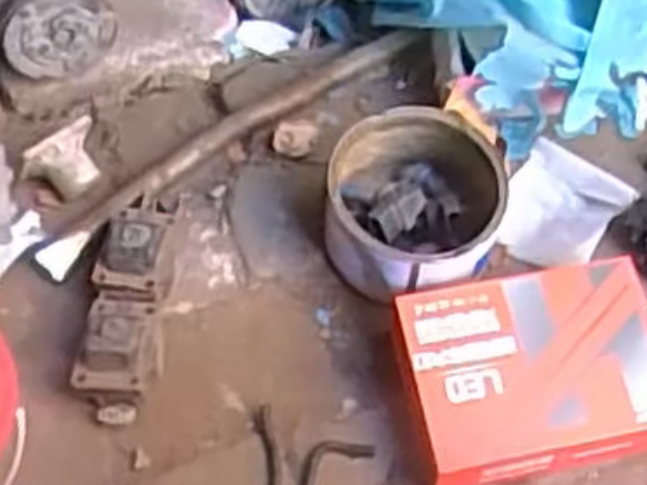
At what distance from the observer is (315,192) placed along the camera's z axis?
1.05m

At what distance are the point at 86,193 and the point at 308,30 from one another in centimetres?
28.2

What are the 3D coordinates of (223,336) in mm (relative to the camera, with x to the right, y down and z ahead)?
(-81, 77, 987)

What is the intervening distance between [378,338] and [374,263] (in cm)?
8.0

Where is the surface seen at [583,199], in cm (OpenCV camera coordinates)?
(24.1, -3.9, 105.0)

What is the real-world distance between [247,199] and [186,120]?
0.335 feet

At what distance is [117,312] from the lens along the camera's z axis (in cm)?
93.7

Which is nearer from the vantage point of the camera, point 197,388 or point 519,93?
point 197,388

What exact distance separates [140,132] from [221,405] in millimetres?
286

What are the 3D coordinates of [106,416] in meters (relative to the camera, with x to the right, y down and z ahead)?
(-0.166, 0.133, 0.942)

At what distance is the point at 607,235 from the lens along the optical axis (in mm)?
1019

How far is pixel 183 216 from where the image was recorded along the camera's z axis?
1036 millimetres

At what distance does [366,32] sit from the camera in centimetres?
115.6

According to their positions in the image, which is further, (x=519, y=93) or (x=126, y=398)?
(x=519, y=93)

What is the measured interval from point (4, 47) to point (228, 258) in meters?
0.27

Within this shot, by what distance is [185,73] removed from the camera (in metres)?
1.12

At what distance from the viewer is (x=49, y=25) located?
1.01 metres

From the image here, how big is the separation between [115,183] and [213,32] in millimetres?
184

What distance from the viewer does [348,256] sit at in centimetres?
96.3

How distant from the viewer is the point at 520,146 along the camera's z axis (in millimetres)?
1080
